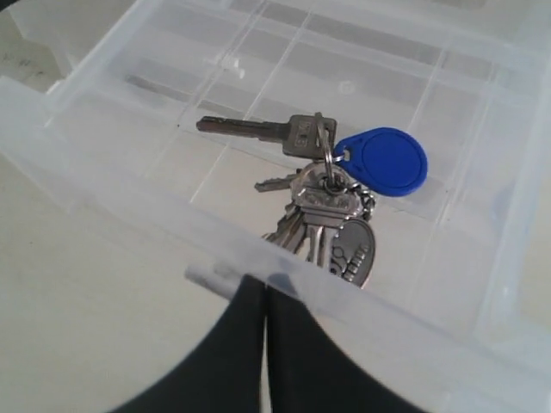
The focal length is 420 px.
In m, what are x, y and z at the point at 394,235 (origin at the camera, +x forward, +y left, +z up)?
(0.331, -0.094, -0.036)

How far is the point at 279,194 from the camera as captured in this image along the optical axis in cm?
34.7

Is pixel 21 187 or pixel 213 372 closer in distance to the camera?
pixel 213 372

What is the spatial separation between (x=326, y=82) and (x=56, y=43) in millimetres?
229

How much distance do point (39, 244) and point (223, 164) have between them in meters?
0.150

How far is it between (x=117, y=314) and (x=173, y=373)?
0.787 feet

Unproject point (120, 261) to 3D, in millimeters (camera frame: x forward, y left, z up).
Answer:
(307, 111, -53)

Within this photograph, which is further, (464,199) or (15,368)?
(464,199)

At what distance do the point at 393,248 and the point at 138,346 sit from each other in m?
0.194

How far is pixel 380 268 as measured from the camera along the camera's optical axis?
12.37 inches

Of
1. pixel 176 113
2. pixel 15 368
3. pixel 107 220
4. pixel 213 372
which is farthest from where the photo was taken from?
pixel 176 113

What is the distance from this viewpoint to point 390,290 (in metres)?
0.305

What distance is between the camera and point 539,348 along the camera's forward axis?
287 millimetres

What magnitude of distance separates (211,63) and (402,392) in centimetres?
31.4

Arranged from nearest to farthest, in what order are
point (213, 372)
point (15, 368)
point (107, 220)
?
1. point (213, 372)
2. point (15, 368)
3. point (107, 220)

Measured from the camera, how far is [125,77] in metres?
0.395

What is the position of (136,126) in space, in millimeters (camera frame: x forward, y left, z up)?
(378, 122, 56)

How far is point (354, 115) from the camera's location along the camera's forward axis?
0.380 meters

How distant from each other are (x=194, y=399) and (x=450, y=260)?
0.299 metres

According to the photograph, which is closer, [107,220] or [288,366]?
[288,366]

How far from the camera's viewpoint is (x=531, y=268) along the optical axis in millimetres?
320

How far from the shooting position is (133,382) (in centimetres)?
26.3

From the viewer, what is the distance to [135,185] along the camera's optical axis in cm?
33.2
